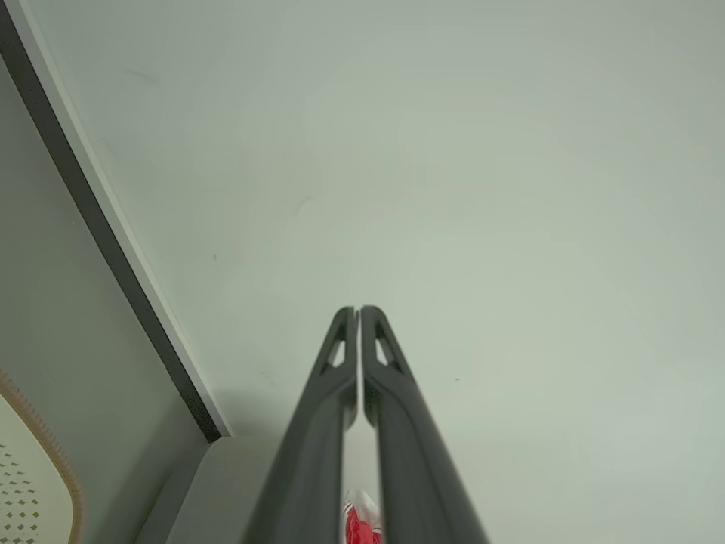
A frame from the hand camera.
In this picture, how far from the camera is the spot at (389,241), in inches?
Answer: 23.8 inches
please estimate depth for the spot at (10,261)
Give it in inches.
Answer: 18.1 inches
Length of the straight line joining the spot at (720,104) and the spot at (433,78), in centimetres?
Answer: 38.7 centimetres
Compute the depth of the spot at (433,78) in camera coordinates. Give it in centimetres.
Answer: 49.1 centimetres
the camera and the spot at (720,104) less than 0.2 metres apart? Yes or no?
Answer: no
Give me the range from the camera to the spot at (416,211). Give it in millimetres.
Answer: 578 millimetres
